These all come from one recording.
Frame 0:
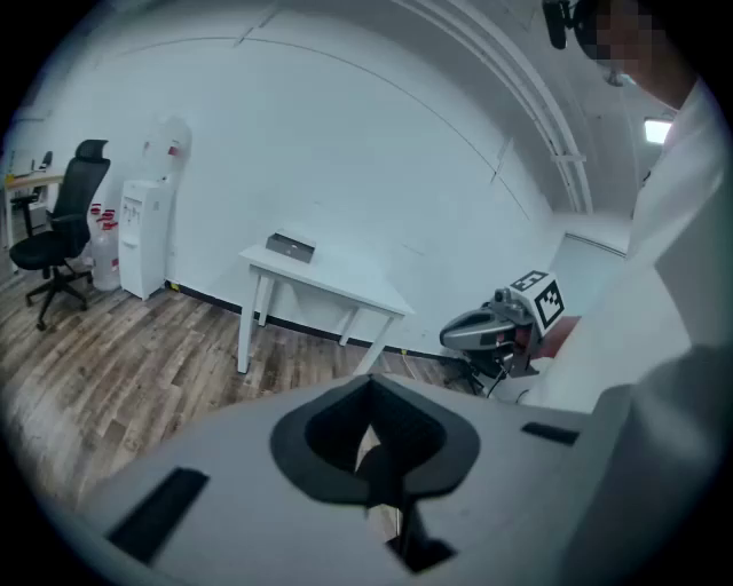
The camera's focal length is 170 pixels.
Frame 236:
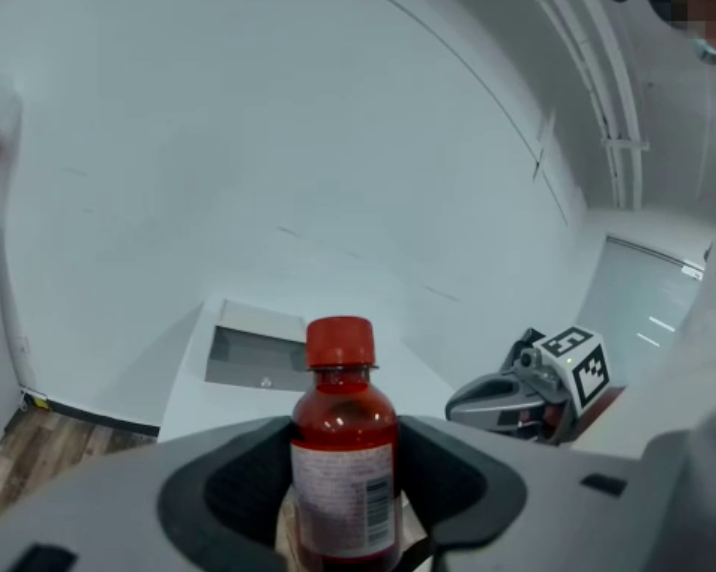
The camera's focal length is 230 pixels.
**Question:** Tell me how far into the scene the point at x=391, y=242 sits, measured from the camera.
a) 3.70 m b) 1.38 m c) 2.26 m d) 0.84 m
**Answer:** d

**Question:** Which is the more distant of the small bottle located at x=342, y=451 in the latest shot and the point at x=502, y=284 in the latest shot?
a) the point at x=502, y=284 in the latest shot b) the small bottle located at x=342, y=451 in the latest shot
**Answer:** a

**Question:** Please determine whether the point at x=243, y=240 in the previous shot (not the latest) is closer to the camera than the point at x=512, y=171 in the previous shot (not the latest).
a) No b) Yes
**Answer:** b

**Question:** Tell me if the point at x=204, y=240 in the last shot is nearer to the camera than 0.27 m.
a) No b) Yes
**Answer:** a

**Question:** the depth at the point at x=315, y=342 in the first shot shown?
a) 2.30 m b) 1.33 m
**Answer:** b

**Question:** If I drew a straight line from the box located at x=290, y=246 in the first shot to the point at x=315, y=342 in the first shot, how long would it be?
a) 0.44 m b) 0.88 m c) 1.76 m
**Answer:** b

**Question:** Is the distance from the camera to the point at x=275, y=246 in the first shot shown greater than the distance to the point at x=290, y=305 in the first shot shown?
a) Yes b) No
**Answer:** b

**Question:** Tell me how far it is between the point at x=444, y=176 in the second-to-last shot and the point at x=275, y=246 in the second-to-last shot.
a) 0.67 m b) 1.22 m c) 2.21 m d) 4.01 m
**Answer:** b

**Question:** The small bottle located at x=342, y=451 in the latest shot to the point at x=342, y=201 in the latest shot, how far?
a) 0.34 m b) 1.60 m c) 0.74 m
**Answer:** c

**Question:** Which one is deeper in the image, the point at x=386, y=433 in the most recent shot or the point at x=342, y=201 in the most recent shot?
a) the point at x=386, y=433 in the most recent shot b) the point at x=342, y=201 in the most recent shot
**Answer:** b

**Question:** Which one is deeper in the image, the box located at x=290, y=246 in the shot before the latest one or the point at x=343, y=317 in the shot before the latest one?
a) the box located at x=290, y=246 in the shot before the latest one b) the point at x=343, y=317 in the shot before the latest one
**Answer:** b

